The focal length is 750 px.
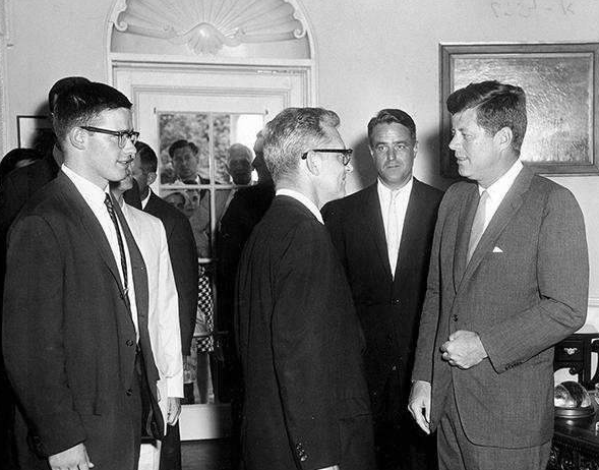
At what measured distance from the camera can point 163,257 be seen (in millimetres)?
2733

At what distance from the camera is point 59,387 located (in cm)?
198

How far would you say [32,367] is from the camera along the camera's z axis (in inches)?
77.6

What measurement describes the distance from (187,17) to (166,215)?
1.63 m

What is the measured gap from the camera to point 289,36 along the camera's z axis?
482 cm

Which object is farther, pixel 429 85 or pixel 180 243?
pixel 429 85

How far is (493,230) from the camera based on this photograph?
2.18 metres

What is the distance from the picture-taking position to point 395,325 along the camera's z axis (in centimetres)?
343

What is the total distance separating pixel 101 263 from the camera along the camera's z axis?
2.13 meters

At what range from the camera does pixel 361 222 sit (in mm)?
3617

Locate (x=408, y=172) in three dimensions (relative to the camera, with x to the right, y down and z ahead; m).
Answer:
(0.53, -0.30, 3.65)

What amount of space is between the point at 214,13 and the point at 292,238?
310 cm

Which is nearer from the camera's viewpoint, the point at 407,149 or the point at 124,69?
the point at 407,149

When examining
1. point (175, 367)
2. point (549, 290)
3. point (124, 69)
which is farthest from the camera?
point (124, 69)

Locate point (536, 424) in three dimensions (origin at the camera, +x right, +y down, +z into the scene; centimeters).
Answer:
(68, 54, 214)

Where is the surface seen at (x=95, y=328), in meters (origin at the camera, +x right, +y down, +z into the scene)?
(-0.57, 0.26, 2.08)

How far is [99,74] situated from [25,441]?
2.94 metres

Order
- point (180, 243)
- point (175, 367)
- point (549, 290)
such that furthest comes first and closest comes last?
point (180, 243)
point (175, 367)
point (549, 290)

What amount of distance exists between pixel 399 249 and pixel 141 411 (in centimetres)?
163

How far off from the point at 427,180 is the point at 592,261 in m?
1.24

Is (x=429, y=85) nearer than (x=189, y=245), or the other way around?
(x=189, y=245)

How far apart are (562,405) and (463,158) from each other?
1096mm

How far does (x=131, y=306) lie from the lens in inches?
90.1
